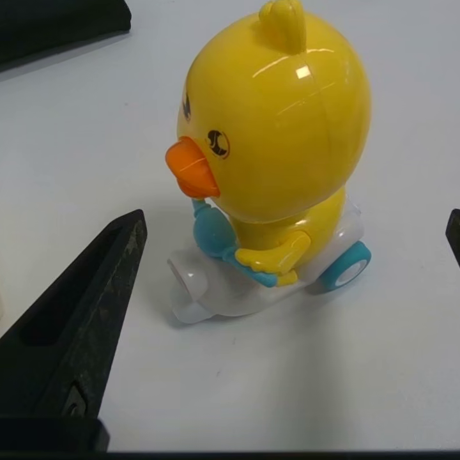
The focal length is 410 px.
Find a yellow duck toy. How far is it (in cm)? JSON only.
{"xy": [275, 110], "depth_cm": 9.7}
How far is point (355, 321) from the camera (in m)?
0.185
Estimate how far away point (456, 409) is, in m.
0.164
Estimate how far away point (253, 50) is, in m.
0.096
